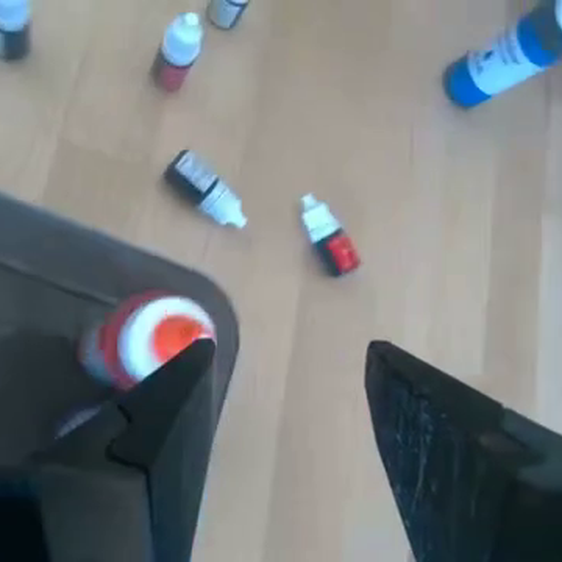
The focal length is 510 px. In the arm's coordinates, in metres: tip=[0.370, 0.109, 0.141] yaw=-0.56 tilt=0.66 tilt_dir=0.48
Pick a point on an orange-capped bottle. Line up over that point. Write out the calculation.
Orange-capped bottle: at (145, 339)
Going straight down, the gripper lands at: (150, 375)
Error right in the image ≈ -0.022 m
Error up in the image ≈ 0.010 m
Image right, in the arm's axes = (cos(yaw), sin(yaw)) = (cos(-0.56), sin(-0.56)) = (0.847, -0.531)
Image up, in the arm's axes = (-sin(yaw), cos(yaw)) = (0.531, 0.847)
Move = error right * image right + error up * image up = -0.022 * (0.847, -0.531) + 0.010 * (0.531, 0.847) = (-0.013, 0.020) m
Goal = tip + move = (0.370, 0.109) + (-0.013, 0.020) = (0.357, 0.129) m
Length of the move = sqrt((-0.013)^2 + 0.020^2) = 0.024 m
Lined up already (within 0.02 m)? 0.024 >= 0.02, so no
